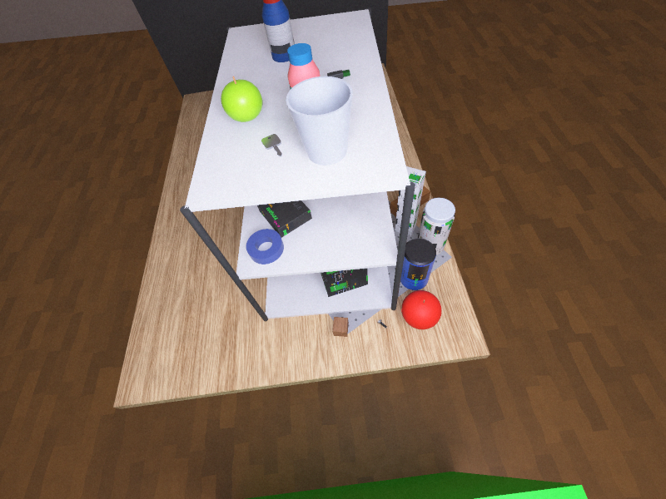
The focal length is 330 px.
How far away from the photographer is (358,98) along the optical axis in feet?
1.717

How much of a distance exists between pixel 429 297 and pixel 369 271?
0.551ft

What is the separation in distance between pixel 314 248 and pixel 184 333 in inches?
15.45

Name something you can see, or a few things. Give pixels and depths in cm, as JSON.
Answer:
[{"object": "box", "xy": [285, 215], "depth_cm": 62.6}, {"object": "block", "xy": [340, 326], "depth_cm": 70.5}, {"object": "cup", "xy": [325, 128], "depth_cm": 39.0}]

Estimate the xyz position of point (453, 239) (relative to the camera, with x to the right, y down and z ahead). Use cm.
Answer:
(61.9, -4.9, 172.0)

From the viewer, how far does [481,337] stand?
27.36 inches

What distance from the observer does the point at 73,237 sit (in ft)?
6.522

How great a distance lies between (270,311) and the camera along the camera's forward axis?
765 millimetres

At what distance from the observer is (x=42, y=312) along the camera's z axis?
173.0 centimetres

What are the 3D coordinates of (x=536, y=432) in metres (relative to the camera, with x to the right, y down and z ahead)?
(0.754, 0.677, 1.240)

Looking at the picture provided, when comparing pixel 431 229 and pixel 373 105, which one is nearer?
pixel 373 105

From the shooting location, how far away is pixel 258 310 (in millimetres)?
708

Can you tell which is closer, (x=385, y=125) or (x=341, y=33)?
(x=385, y=125)

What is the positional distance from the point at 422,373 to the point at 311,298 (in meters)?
0.847

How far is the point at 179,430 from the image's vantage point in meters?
1.363

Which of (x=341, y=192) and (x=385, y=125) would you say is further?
(x=385, y=125)

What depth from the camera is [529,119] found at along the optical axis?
2149mm

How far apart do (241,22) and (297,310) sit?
3.255 ft
